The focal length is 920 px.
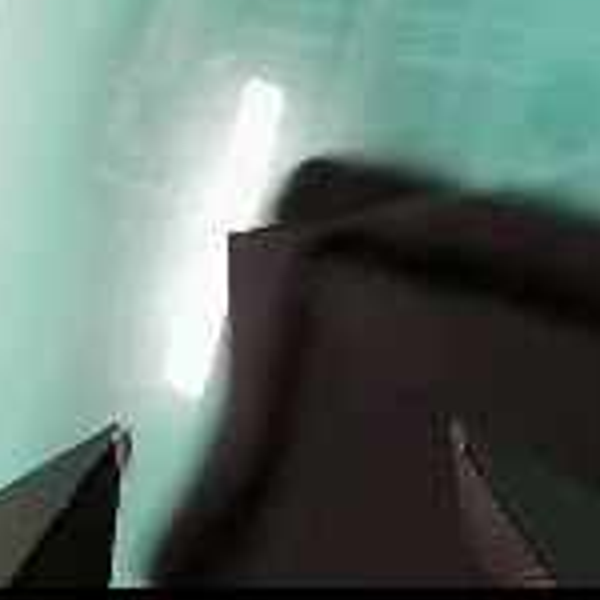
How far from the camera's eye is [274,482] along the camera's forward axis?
1.108 feet

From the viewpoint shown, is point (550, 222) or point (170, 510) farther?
point (170, 510)

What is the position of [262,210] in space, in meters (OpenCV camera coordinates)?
(-0.014, -0.034, 0.343)

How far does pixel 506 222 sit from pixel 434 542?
0.103 metres

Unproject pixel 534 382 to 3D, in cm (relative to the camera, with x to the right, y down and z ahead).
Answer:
(6.7, 2.4, 26.8)

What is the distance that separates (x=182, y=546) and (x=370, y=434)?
103mm

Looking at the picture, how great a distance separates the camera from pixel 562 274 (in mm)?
263

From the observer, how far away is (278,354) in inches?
13.11

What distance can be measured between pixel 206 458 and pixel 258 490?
0.027m

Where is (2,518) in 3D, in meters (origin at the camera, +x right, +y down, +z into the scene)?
(-0.041, 0.030, 0.123)

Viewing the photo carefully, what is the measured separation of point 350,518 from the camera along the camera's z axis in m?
0.315

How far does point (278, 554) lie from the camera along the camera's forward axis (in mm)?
339

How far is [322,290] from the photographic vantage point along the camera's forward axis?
321 mm

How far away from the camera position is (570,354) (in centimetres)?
26.0

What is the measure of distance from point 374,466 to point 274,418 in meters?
0.045

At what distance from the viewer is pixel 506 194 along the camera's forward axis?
0.902ft

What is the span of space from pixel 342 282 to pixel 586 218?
3.44 inches

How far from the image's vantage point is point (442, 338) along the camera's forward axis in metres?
0.289

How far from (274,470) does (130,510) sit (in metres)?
0.086

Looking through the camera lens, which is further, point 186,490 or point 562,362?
point 186,490
